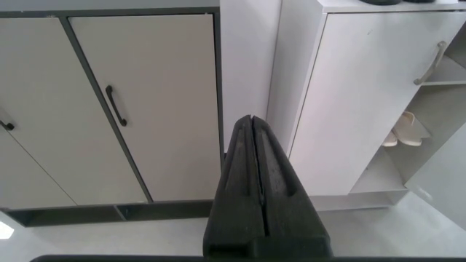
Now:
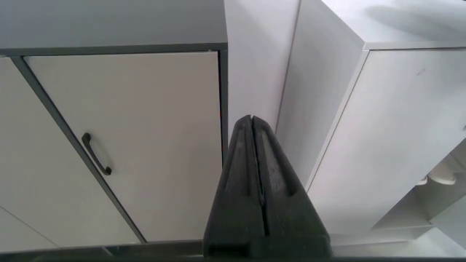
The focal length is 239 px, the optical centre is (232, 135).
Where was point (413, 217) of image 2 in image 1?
[389, 181]
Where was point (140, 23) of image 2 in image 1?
out of view
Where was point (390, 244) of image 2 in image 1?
[372, 209]
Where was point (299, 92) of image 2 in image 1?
[284, 64]
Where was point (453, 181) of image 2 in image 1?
[419, 143]
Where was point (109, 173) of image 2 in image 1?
[125, 124]
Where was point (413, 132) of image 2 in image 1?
[374, 87]
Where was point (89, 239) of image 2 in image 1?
[103, 197]
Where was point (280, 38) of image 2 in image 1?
[267, 19]
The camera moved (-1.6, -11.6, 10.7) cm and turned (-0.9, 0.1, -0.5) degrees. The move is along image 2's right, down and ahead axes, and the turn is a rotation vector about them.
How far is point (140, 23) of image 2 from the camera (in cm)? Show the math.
Same point in image 1: out of view, so can't triangulate
Estimated depth ≈ 39.0 cm
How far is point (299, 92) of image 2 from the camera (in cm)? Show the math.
Same point in image 1: (284, 64)
Lens distortion: small
Corrected for the turn = (284, 64) rotated by (0.9, -0.1, 0.5) degrees = (284, 60)
Parallax in y = 60 − 92 = -32 px
Pixels from centre = 60 − 135 = -75 px
Depth = (focal length × move down − pixels from centre × move ahead) / parallax = (239 × (-11.6) − (-75) × 10.7) / (-32) = (-2772.4 − (-802.5)) / (-32) = -1969.9 / (-32) = 61.6 cm
